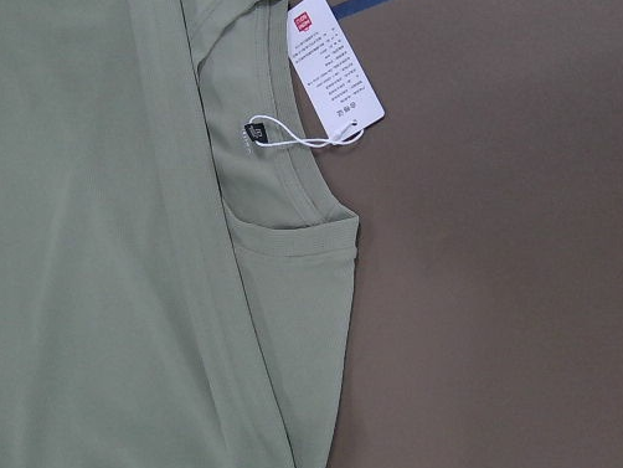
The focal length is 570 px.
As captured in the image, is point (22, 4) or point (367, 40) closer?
point (367, 40)

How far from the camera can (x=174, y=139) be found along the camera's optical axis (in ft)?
1.365

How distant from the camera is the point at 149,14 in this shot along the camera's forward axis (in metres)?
0.428

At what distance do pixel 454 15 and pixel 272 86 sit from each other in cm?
12.7

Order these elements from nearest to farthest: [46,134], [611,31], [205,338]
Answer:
1. [611,31]
2. [205,338]
3. [46,134]

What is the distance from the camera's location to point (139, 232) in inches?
16.94

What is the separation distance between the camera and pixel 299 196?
38.0 centimetres

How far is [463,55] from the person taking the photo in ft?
1.124

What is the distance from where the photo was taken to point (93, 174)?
0.446m

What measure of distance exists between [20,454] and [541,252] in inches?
16.71

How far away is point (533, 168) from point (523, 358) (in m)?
0.109

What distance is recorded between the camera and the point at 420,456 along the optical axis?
1.150 feet

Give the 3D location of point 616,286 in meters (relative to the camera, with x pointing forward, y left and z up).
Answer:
(0.312, -0.165, -0.028)

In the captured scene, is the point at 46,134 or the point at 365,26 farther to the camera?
the point at 46,134

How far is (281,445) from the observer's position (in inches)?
15.05

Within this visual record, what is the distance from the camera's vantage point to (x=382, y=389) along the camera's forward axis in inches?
14.16

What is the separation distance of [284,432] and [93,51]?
322 mm

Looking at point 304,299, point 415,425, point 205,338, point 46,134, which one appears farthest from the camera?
point 46,134

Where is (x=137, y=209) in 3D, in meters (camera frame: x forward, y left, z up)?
(0.431, 0.131, 0.019)

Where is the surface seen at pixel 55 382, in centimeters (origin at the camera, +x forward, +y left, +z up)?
(45.6, 20.1, -11.6)

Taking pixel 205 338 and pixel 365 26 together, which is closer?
pixel 365 26

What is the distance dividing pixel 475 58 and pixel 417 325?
0.542ft

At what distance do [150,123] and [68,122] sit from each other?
81mm
